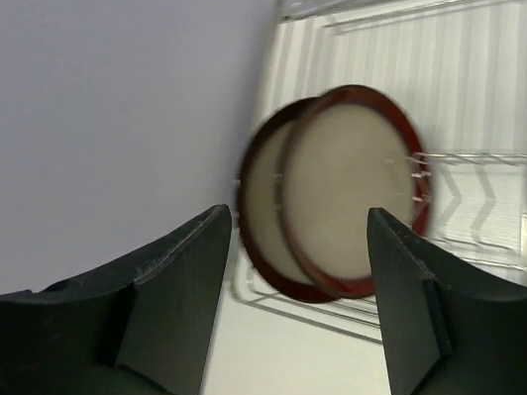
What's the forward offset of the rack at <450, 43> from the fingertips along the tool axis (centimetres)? 33.7 centimetres.
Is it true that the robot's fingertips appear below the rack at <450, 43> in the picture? Yes.
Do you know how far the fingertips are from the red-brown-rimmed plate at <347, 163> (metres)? 0.263 metres.
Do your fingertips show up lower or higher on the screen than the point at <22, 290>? Higher.
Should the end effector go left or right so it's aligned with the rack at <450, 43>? Right.
